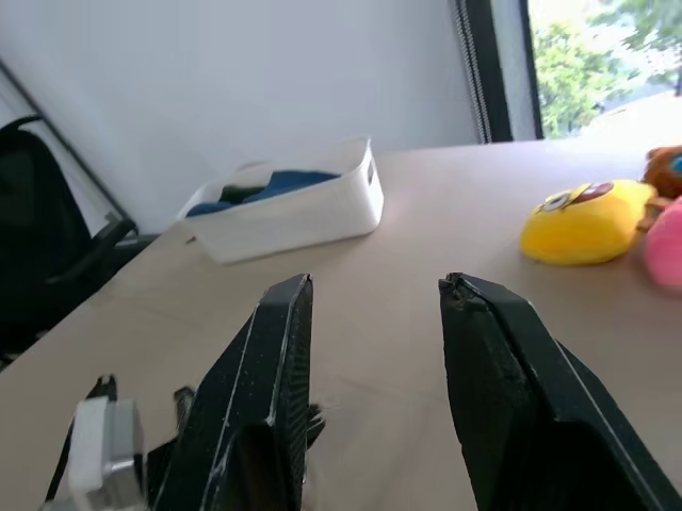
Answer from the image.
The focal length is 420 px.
**Question:** Guess how far the spot at (x=268, y=213) is from the lens. Tell me briefly.
**Answer:** Estimated at 496 mm.

**Question:** Compute the norm of the vector from the spot at (x=497, y=40) to the spot at (x=268, y=190). Tell me briefly.
**Answer:** Estimated: 510 mm.

**Question:** How far away does the spot at (x=521, y=83) sit from the point where this was shot? Tell me briefly.
**Answer:** Maybe 856 mm.

**Question:** How far away from the viewer does the spot at (x=490, y=290) sit? Tell me briefly.
**Answer:** Around 81 mm.

**Question:** Guess how far the spot at (x=676, y=197) is from the lens. Tell me briefly.
**Answer:** The spot at (x=676, y=197) sits about 345 mm away.

**Question:** Where along the depth axis is the spot at (x=326, y=251), counting from the camera? Tell me briefly.
**Answer:** Approximately 510 mm.

**Question:** Looking at this photo, is the spot at (x=268, y=190) farther from the camera than the spot at (x=497, y=40)?
**Answer:** No.

